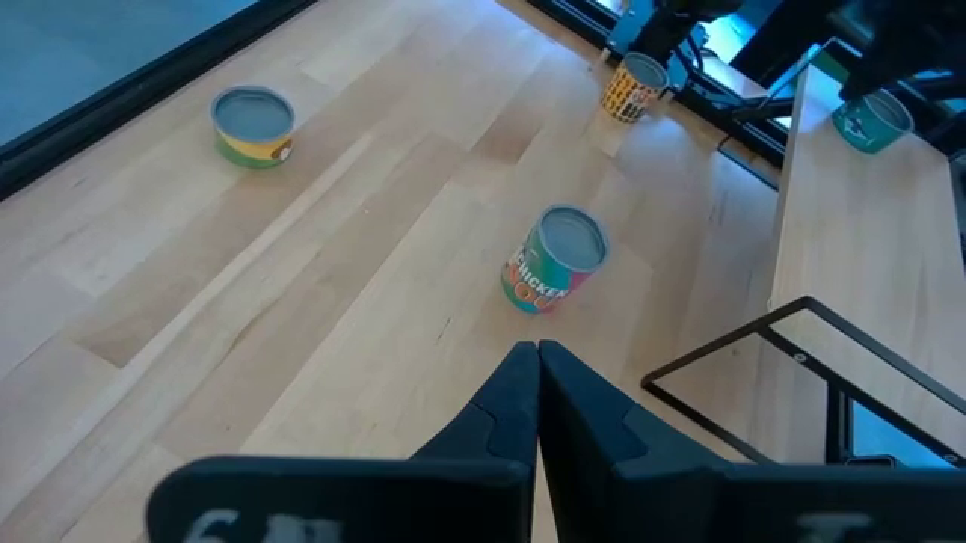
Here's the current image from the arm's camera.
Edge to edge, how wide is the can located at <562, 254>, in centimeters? around 5.8 centimeters
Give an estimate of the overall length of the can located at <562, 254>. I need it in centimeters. around 10.0 centimeters
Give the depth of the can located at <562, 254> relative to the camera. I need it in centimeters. around 39.4 centimeters
